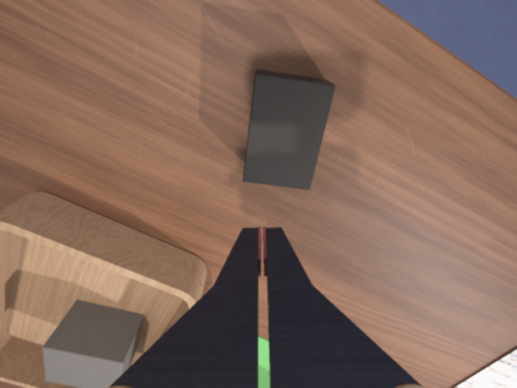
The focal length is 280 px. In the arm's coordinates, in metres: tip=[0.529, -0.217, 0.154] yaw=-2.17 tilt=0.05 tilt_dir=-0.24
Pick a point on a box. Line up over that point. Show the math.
Box: pixel (91, 346)
Spot straight below the gripper: (263, 143)
Offset right in the picture: about -0.151 m
Offset up in the picture: about -0.177 m
Picture right, in the arm's axes = (cos(yaw), sin(yaw)) = (cos(-2.17), sin(-2.17)) = (-0.564, -0.826)
Picture up, in the arm's axes = (-sin(yaw), cos(yaw)) = (0.826, -0.564)
Move = offset right * picture right + offset up * picture up = -0.151 * (-0.564, -0.826) + (-0.177) * (0.826, -0.564) = (-0.061, 0.225) m
New position = tip + move = (0.529, -0.217) + (-0.061, 0.225) = (0.468, 0.008) m
Distance to move = sqrt((-0.061)^2 + 0.225^2) = 0.233 m
Already lined up (within 0.02 m)? 0.233 >= 0.02, so no
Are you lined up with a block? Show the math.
Block: pixel (286, 128)
Spot straight below the gripper: (263, 143)
Offset right in the picture: about 0.014 m
Offset up in the picture: about 0.010 m
Picture right, in the arm's axes = (cos(yaw), sin(yaw)) = (cos(-2.17), sin(-2.17)) = (-0.564, -0.826)
Picture up, in the arm's axes = (-sin(yaw), cos(yaw)) = (0.826, -0.564)
Move = offset right * picture right + offset up * picture up = 0.014 * (-0.564, -0.826) + 0.010 * (0.826, -0.564) = (0.000, -0.017) m
New position = tip + move = (0.529, -0.217) + (0.000, -0.017) = (0.529, -0.234) m
Distance to move = sqrt(0.000^2 + (-0.017)^2) = 0.017 m
Lined up (within 0.02 m)? 0.017 < 0.02, so yes
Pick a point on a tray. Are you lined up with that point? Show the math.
Tray: pixel (69, 279)
Spot straight below the gripper: (263, 143)
Offset right in the picture: about -0.183 m
Offset up in the picture: about -0.138 m
Picture right, in the arm's axes = (cos(yaw), sin(yaw)) = (cos(-2.17), sin(-2.17)) = (-0.564, -0.826)
Picture up, in the arm's axes = (-sin(yaw), cos(yaw)) = (0.826, -0.564)
Move = offset right * picture right + offset up * picture up = -0.183 * (-0.564, -0.826) + (-0.138) * (0.826, -0.564) = (-0.011, 0.229) m
New position = tip + move = (0.529, -0.217) + (-0.011, 0.229) = (0.518, 0.012) m
Distance to move = sqrt((-0.011)^2 + 0.229^2) = 0.229 m
Lined up (within 0.02 m)? 0.229 >= 0.02, so no
